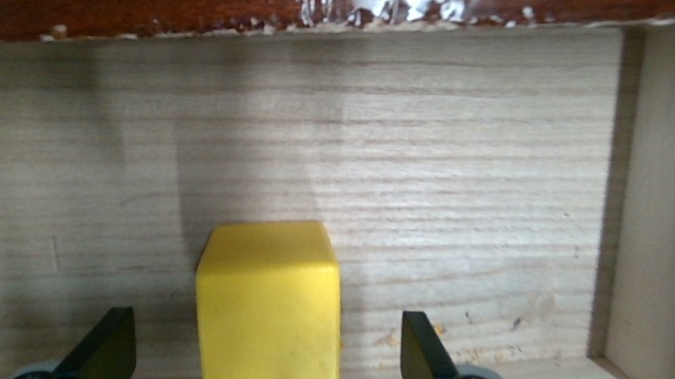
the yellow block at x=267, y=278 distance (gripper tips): 0.020m
